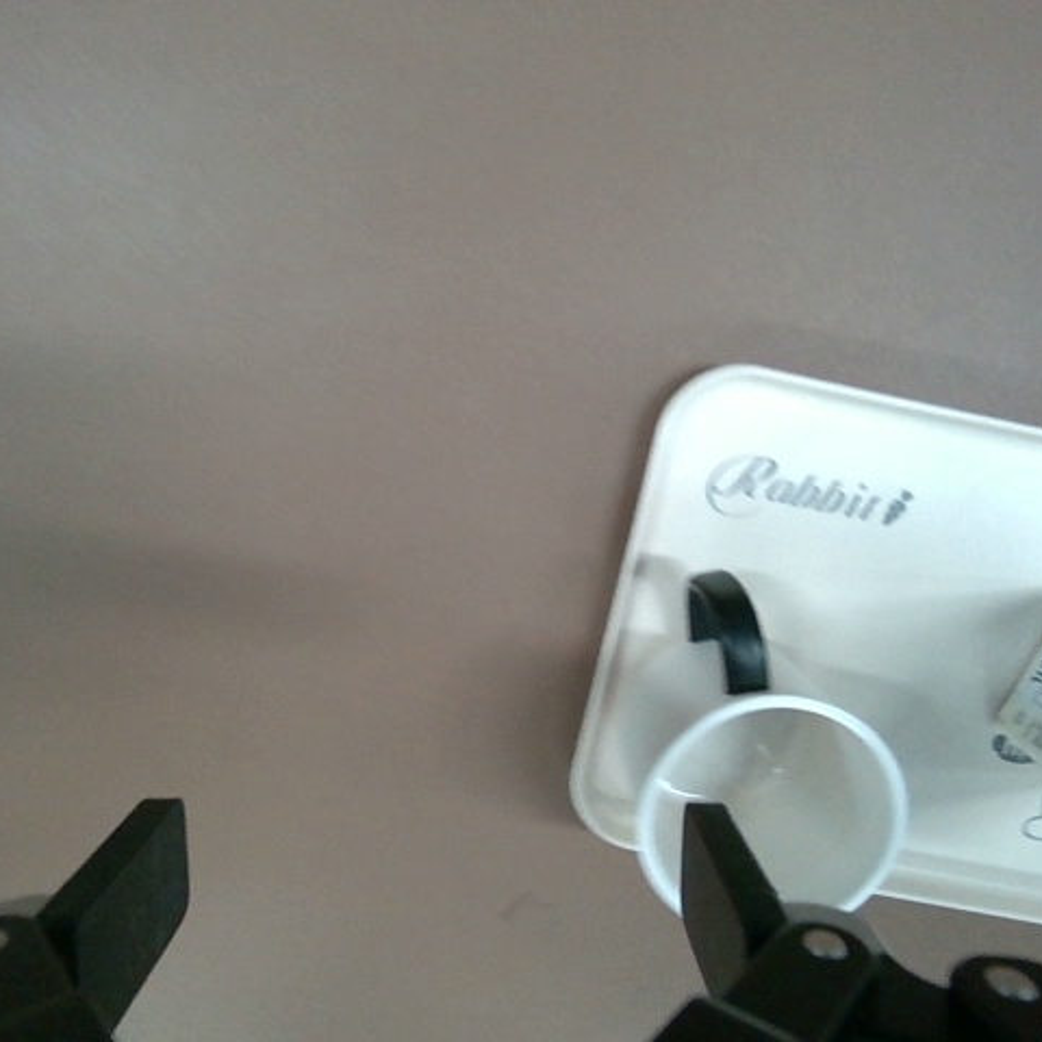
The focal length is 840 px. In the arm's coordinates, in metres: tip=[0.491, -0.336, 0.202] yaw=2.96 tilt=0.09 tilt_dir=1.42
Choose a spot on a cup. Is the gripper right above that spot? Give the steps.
Cup: pixel (773, 806)
Spot straight below the gripper: (461, 587)
Gap right in the image: about 0.139 m
Gap up in the image: about -0.102 m
Image right, in the arm's axes = (cos(yaw), sin(yaw)) = (cos(2.96), sin(2.96)) = (-0.984, 0.181)
Image up, in the arm's axes = (-sin(yaw), cos(yaw)) = (-0.181, -0.984)
Move = gap right * image right + gap up * image up = 0.139 * (-0.984, 0.181) + (-0.102) * (-0.181, -0.984) = (-0.118, 0.126) m
Target = tip + move = (0.491, -0.336) + (-0.118, 0.126) = (0.373, -0.210) m
Distance to move = sqrt((-0.118)^2 + 0.126^2) = 0.173 m
Lined up (within 0.02 m)? 0.173 >= 0.02, so no
